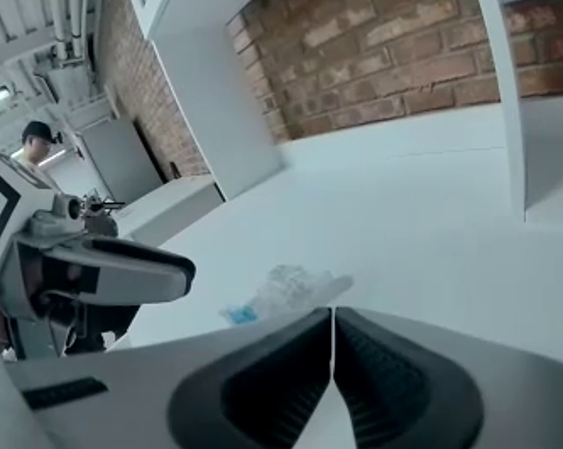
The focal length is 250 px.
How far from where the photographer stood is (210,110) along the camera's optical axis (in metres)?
0.69

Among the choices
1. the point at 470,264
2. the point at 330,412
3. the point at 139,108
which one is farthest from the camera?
the point at 139,108

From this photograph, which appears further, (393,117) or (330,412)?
(393,117)

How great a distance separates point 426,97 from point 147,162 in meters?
2.63

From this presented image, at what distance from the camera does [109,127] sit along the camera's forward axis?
2208mm

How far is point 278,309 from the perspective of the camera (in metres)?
0.25

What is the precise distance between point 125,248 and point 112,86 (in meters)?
3.34

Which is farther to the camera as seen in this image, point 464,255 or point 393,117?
point 393,117

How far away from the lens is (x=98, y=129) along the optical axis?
2150 mm

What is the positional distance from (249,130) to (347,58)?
14.50 inches

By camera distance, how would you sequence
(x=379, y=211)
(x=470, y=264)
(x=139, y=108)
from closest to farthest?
(x=470, y=264) < (x=379, y=211) < (x=139, y=108)

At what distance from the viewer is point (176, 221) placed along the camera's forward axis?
48.60 inches

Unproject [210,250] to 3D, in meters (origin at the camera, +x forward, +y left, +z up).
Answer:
(0.508, 0.138, -0.052)

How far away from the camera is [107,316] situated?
21.1 cm

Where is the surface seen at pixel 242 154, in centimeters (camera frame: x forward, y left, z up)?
(76.6, 12.1, 20.9)

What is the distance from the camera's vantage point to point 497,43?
130 mm

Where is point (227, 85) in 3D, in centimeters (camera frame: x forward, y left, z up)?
(70.1, 17.4, 40.6)

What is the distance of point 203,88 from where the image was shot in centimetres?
66.4

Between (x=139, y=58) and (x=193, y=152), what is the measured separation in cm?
81.7

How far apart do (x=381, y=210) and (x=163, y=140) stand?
83.31 inches

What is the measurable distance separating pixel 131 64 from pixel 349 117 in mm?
1996

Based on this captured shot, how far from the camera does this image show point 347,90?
0.58 meters

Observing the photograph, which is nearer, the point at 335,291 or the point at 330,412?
the point at 330,412
